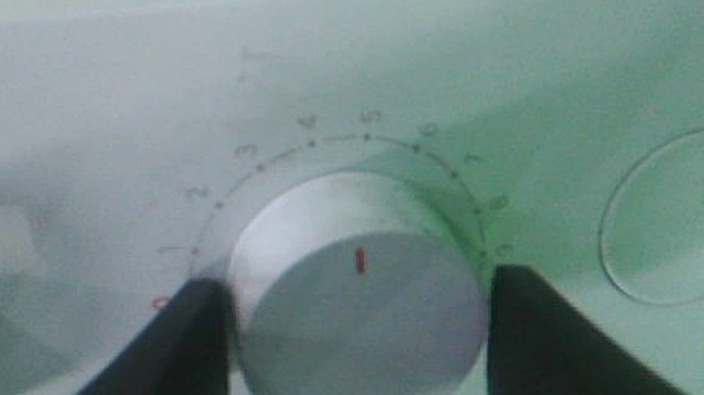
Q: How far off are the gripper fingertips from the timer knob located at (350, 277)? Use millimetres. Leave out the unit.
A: 16
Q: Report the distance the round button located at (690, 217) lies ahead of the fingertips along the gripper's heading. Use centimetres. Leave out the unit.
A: 1.8
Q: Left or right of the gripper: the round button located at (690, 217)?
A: right
